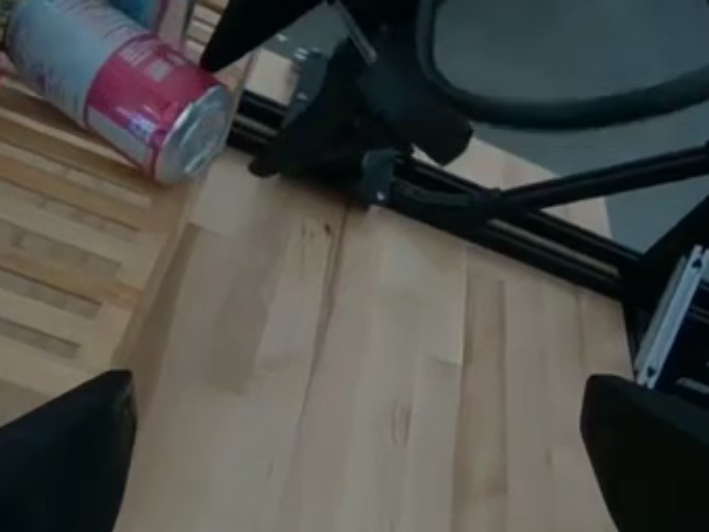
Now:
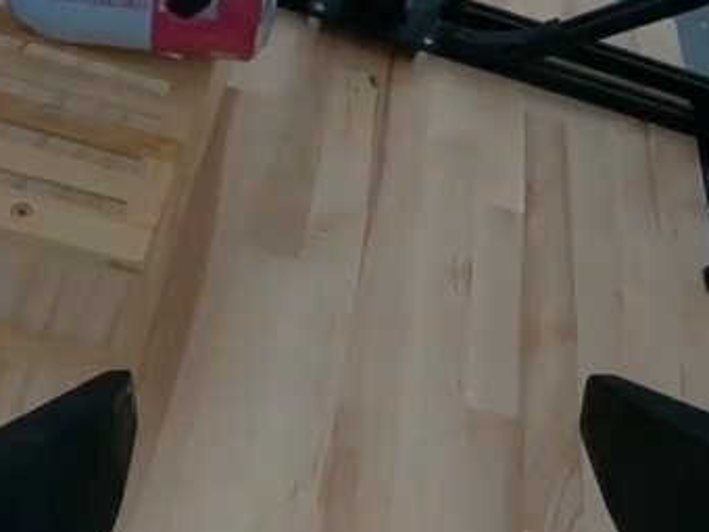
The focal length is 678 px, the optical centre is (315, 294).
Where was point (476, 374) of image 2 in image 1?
[408, 524]
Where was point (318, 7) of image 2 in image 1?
[279, 158]
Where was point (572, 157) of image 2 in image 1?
[508, 314]
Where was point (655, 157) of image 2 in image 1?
[585, 319]
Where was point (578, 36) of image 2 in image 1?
[517, 205]
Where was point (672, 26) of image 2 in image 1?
[602, 203]
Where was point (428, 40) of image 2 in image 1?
[381, 196]
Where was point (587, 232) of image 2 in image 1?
[520, 387]
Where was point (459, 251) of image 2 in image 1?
[399, 398]
